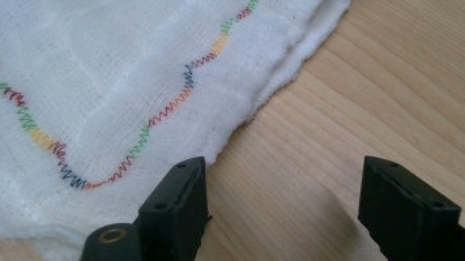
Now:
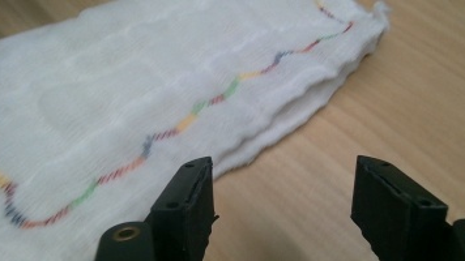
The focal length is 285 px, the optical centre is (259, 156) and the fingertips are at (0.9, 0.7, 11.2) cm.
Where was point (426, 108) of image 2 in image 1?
[425, 29]
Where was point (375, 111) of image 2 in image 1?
[369, 32]
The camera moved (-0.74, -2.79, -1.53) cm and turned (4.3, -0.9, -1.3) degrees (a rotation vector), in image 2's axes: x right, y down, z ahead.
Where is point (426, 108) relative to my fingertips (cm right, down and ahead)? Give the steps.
Match in image 1: (425, 29)
Lens distortion: small
Without the rotation = (425, 29) rotated by (-4.3, 0.9, 1.3) degrees = (429, 57)
Disparity in y = 57 - 108 = -51 px
Pixels from centre = 57 - 156 = -99 px
Depth = (focal length × move down - pixels from centre × move ahead) / disparity = (285 × (-2.79) - (-99) × (-1.53)) / (-51) = (-795.15 - 151.47) / (-51) = -946.62 / (-51) = 18.6 cm
Right of the camera = (x - centre x) × depth / focal length = (426 - 259) × 18.6 / 285 = 10.9 cm
Down from the camera = (y - centre y) × depth / focal length = (108 - 156) × 18.6 / 285 = -3.1 cm
From the fingertips = (right, down, depth) - fingertips = (10.9, -3.1, 18.6) - (0.9, 0.7, 11.2) = (10.0, -3.8, 7.4) cm
Between the fingers? no
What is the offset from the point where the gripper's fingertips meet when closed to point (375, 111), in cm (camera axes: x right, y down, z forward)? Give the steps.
Match in image 1: (369, 32)
Lens distortion: small
Without the rotation = (369, 32) rotated by (-4.3, 0.9, 1.3) degrees = (373, 58)
Disparity in y = 58 - 111 = -53 px
Pixels from centre = 58 - 156 = -98 px
Depth = (focal length × move down - pixels from centre × move ahead) / disparity = (285 × (-2.79) - (-98) × (-1.53)) / (-53) = (-795.15 - 149.94) / (-53) = -945.09 / (-53) = 17.8 cm
Right of the camera = (x - centre x) × depth / focal length = (375 - 259) × 17.8 / 285 = 7.2 cm
Down from the camera = (y - centre y) × depth / focal length = (111 - 156) × 17.8 / 285 = -2.8 cm
From the fingertips = (right, down, depth) - fingertips = (7.2, -2.8, 17.8) - (0.9, 0.7, 11.2) = (6.3, -3.5, 6.6) cm
Between the fingers? no
